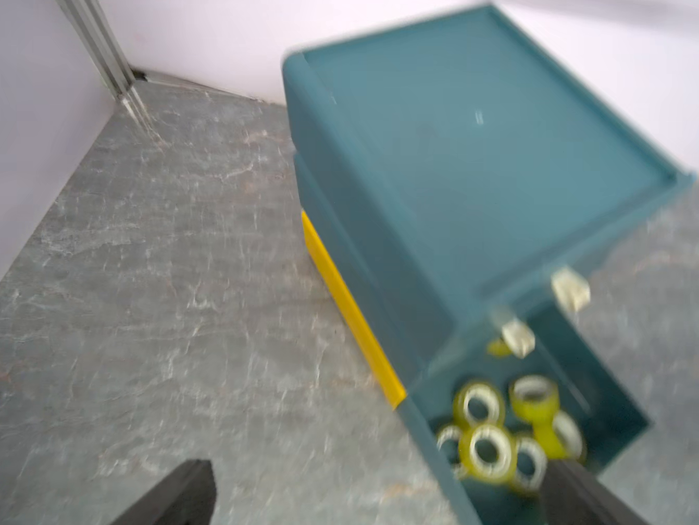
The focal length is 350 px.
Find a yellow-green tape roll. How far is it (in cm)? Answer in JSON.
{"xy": [479, 391], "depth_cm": 35.5}
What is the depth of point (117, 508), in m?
0.301
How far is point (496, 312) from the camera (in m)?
0.173
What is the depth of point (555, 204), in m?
0.196
